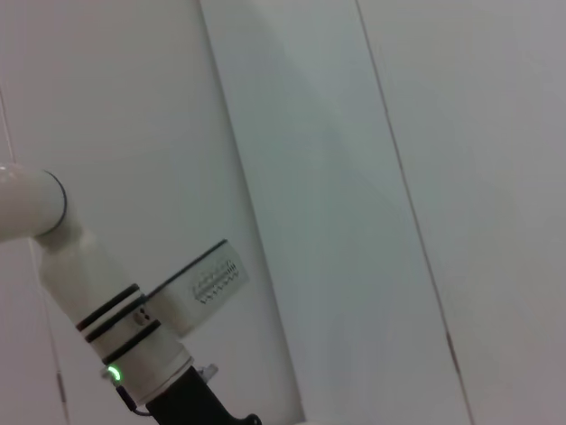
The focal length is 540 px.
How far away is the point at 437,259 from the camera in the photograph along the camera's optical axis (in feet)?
2.147

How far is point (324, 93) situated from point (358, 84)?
0.241 feet

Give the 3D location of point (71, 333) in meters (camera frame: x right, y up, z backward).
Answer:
(-0.326, -0.187, -0.856)

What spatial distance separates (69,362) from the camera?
849 millimetres

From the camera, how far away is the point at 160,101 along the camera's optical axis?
94.1 cm

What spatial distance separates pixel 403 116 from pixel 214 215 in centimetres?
45.2

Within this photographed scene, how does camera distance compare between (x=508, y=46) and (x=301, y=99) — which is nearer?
(x=508, y=46)

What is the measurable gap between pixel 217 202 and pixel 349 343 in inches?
14.08

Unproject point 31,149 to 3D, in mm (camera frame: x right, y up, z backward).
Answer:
(-387, 97, -855)

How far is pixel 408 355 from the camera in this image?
28.51 inches

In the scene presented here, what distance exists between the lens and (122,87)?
2.975ft

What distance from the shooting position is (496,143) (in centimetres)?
56.5

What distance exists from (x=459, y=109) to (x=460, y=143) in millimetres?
37

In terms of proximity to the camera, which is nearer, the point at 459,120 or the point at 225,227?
the point at 459,120

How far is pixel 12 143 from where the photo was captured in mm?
840

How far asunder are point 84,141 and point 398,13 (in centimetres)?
53.7

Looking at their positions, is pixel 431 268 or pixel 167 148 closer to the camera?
pixel 431 268

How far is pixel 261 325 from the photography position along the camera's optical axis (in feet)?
3.397

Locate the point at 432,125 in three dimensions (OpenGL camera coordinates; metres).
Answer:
(0.173, 0.100, -0.630)

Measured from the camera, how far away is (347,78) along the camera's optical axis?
736 mm

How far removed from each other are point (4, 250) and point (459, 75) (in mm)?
671
